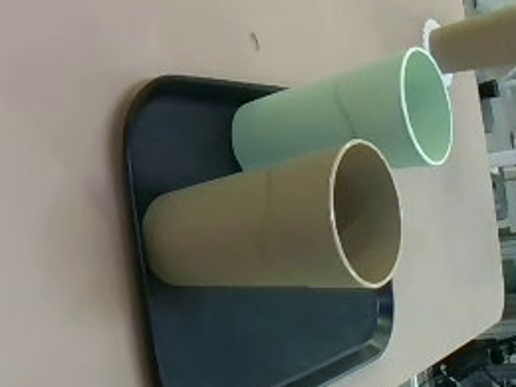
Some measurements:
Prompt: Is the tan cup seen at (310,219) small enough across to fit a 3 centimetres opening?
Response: Nope

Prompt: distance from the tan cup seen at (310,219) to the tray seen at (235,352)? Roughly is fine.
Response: About 20 centimetres

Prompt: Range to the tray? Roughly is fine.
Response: About 55 centimetres

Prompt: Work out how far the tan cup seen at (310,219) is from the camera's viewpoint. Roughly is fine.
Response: About 39 centimetres

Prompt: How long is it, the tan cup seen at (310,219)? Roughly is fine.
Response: About 17 centimetres

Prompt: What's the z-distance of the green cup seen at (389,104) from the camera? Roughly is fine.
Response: About 48 centimetres

